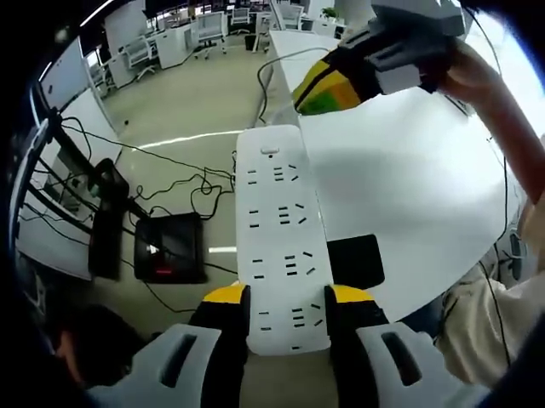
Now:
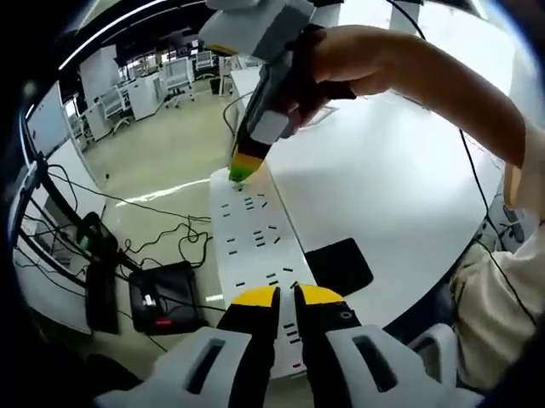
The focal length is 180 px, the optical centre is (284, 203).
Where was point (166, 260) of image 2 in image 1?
[176, 209]
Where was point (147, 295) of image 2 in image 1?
[152, 244]
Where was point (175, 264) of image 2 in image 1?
[185, 215]
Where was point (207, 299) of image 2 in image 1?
[210, 251]
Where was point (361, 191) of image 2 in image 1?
[391, 186]
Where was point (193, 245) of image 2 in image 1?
[205, 197]
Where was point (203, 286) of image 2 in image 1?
[209, 239]
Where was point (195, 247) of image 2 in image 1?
[207, 199]
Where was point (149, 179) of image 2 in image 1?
[169, 127]
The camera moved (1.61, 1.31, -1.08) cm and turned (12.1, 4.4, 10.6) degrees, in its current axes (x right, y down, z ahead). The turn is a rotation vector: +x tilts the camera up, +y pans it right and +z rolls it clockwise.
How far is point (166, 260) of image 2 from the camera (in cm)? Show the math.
Same point in image 1: (176, 209)
Lens distortion: too large to triangulate
Depth ≈ 83.8 cm
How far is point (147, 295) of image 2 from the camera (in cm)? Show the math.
Same point in image 1: (152, 244)
Lens distortion: too large to triangulate
Depth ≈ 62.5 cm
